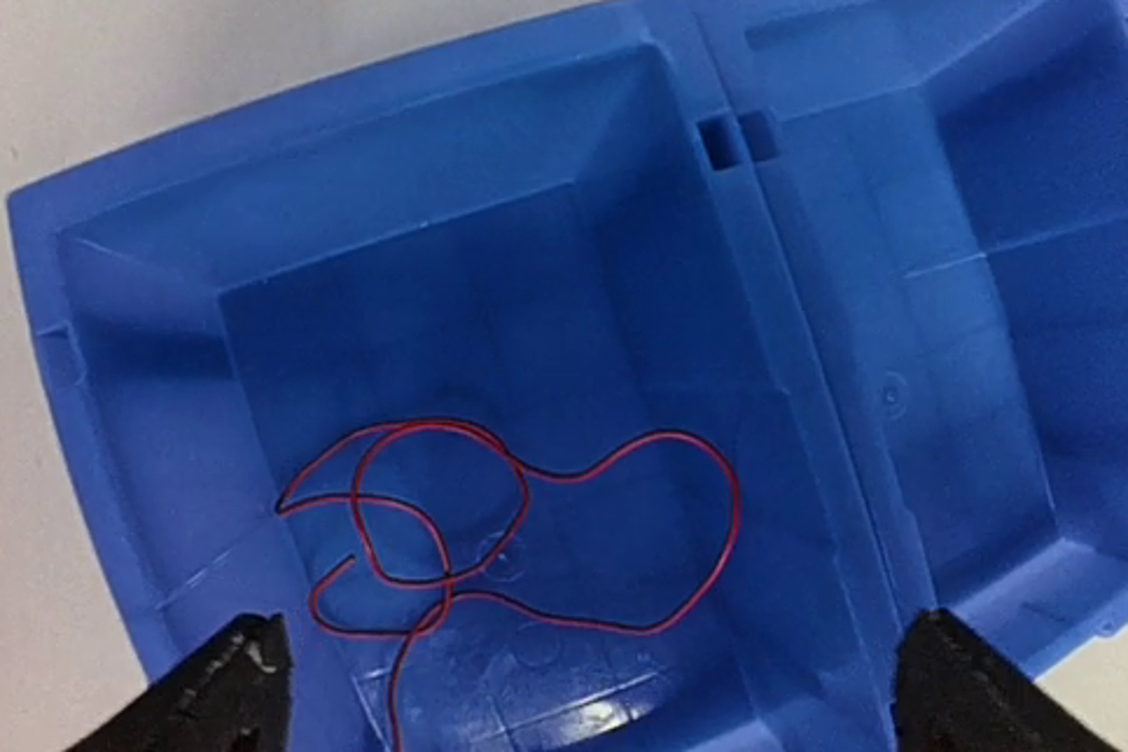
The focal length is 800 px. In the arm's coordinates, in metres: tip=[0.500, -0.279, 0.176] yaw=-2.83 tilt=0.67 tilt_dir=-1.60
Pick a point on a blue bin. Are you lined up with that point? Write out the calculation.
Blue bin: pixel (977, 237)
Spot straight below the gripper: (467, 513)
Gap right in the picture ≈ 0.199 m
Gap up in the picture ≈ 0.098 m
Picture right, in the arm's axes = (cos(yaw), sin(yaw)) = (cos(-2.83), sin(-2.83)) = (-0.952, -0.307)
Picture up, in the arm's axes = (-sin(yaw), cos(yaw)) = (0.307, -0.952)
Move = gap right * picture right + gap up * picture up = 0.199 * (-0.952, -0.307) + 0.098 * (0.307, -0.952) = (-0.159, -0.154) m
Target = tip + move = (0.500, -0.279) + (-0.159, -0.154) = (0.341, -0.433) m
Length of the move = sqrt((-0.159)^2 + (-0.154)^2) = 0.221 m
Lined up (within 0.02 m)? 0.221 >= 0.02, so no
